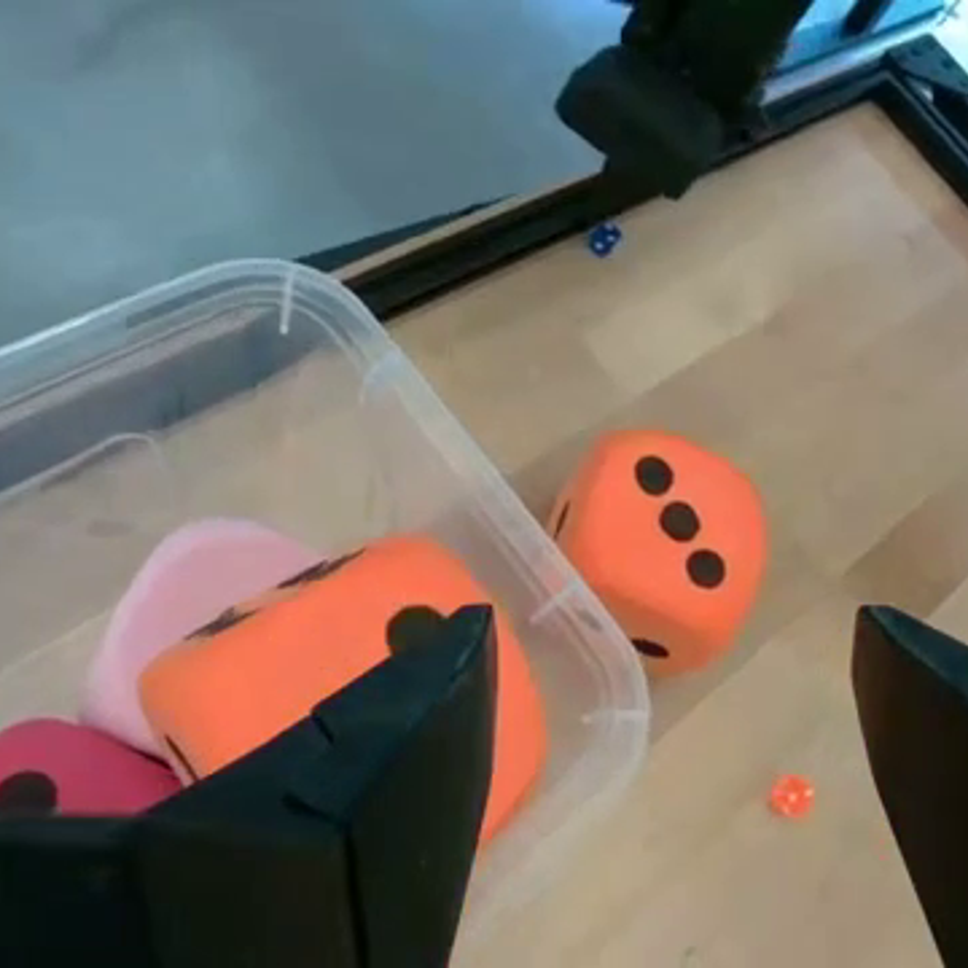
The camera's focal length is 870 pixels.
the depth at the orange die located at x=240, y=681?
Approximately 20 cm
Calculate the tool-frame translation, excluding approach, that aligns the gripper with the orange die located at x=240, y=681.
9 cm to the left and 5 cm down
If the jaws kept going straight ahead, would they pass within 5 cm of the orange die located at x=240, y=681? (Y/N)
N
